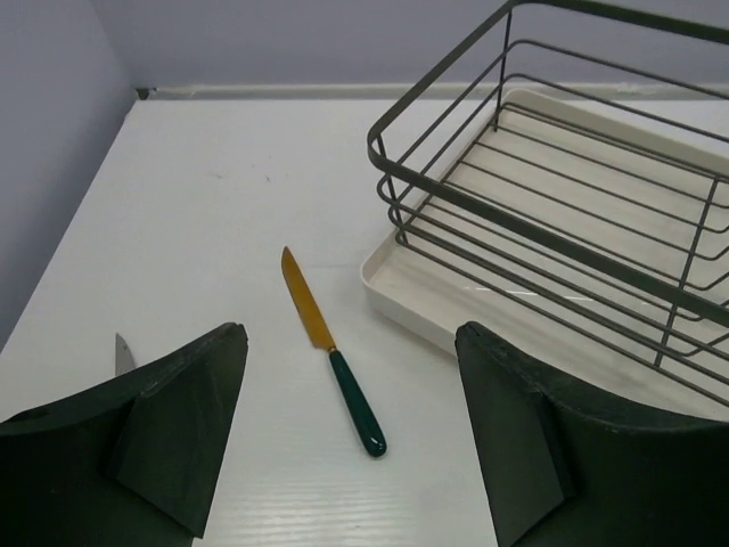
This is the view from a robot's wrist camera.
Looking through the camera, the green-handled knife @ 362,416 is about 29.8 centimeters away.
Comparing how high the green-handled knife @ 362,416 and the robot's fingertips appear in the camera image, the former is lower.
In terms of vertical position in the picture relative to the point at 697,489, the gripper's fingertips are further up.
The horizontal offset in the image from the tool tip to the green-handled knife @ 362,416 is 0.3 centimeters right.
